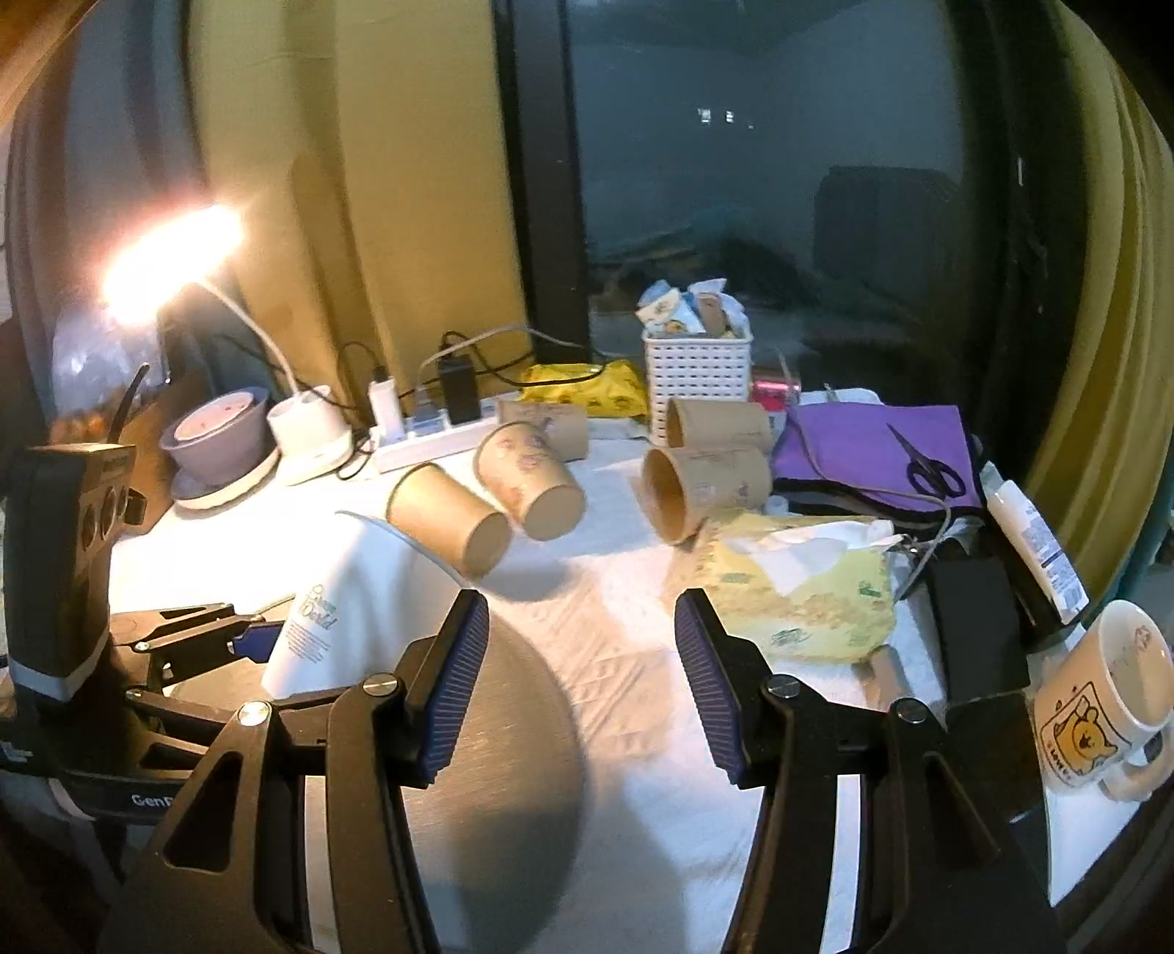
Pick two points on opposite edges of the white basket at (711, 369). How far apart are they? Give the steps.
Real size ≈ 9.7 cm
Opposite edges: (648, 389), (749, 388)
Size in the image = √((749 − 648)² + (389 − 388)²) = 101 px
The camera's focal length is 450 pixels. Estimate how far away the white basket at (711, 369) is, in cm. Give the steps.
Depth = focal length × real size / size in the image = 450 × 9.7 / 101 = 43.2 cm
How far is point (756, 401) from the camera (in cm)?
38.4
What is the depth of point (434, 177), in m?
0.359
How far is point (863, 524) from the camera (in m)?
0.225
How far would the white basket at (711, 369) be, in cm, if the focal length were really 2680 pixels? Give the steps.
Depth = focal length × real size / size in the image = 2680 × 9.7 / 101 = 257.4 cm
